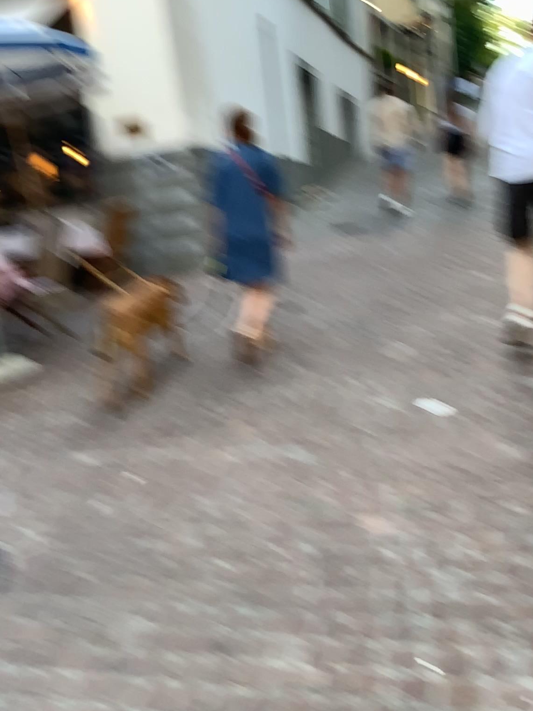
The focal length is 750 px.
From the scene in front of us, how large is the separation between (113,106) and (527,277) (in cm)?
257

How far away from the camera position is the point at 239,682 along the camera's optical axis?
2.00 meters

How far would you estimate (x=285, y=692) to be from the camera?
195cm

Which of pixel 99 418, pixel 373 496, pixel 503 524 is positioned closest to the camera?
pixel 503 524

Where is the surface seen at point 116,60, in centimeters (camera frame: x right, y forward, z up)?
(-88, 432, 174)

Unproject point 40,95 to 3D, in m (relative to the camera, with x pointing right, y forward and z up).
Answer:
(-1.28, 4.12, 1.47)

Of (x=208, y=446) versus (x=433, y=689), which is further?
(x=208, y=446)

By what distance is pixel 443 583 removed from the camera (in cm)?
231

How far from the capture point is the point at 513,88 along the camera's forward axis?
3.78 metres

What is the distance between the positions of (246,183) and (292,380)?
1.29 m

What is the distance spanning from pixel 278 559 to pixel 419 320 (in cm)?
233

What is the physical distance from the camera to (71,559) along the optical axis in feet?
8.76

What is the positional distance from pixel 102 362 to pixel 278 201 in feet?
5.04

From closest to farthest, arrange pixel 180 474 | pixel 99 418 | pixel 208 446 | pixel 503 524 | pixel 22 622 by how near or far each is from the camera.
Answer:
1. pixel 22 622
2. pixel 503 524
3. pixel 180 474
4. pixel 208 446
5. pixel 99 418

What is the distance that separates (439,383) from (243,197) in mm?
1622

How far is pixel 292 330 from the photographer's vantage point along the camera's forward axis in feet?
15.2

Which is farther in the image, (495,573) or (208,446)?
(208,446)

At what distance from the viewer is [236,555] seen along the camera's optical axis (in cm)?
259

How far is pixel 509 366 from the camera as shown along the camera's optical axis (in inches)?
156

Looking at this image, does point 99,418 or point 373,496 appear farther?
point 99,418

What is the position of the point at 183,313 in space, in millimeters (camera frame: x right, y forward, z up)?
(-549, 4940, 280)

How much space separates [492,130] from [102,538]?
9.17 feet

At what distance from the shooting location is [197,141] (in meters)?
4.77
